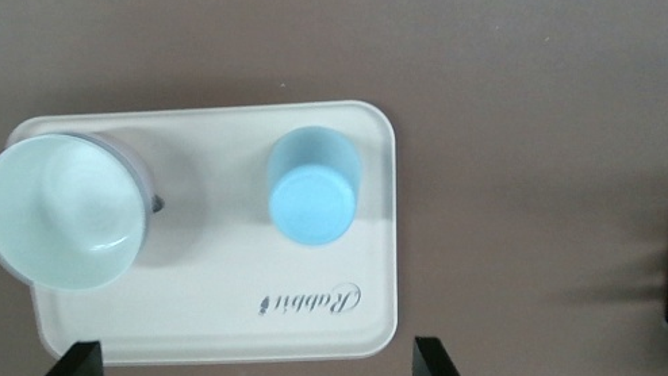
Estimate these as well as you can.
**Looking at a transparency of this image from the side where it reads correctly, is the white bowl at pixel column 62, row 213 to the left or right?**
left

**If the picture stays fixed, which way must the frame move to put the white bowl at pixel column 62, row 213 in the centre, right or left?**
left

